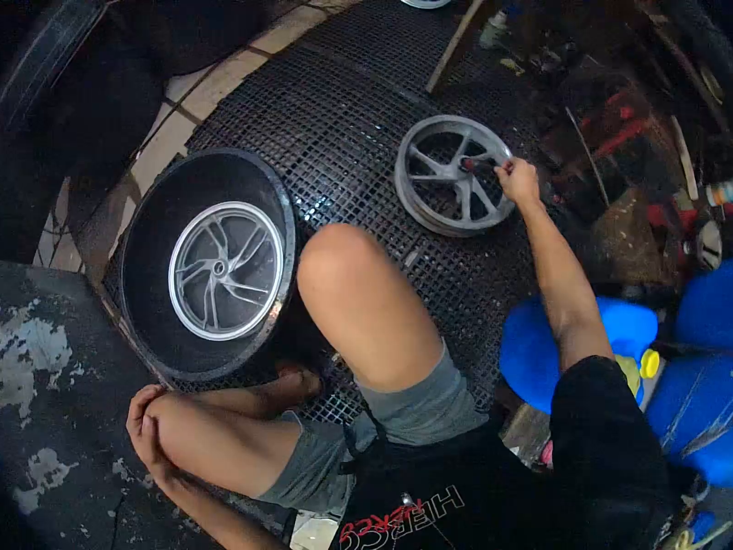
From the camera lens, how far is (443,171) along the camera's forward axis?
0.717 metres

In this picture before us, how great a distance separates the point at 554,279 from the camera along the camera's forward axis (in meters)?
0.337

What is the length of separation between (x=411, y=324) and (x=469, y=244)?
58.0 cm

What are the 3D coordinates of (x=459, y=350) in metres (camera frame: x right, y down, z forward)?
(0.274, 0.224, 0.788)

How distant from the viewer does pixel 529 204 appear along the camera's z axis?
0.436 meters

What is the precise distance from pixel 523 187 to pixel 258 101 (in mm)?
917

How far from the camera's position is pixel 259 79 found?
843 millimetres

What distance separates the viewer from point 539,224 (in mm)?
406

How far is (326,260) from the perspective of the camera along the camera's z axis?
0.935 ft

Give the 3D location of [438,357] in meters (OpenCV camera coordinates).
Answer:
(0.090, 0.104, 0.340)

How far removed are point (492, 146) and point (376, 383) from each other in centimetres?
73.3

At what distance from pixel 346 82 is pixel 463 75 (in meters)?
0.466

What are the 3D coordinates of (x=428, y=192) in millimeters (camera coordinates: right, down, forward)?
(185, -251, 821)

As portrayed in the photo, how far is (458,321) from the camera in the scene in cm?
79.9

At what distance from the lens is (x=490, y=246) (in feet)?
2.682

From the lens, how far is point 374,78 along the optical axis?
0.852m

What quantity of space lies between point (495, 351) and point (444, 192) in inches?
20.12

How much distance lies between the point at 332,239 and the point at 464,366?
0.672m
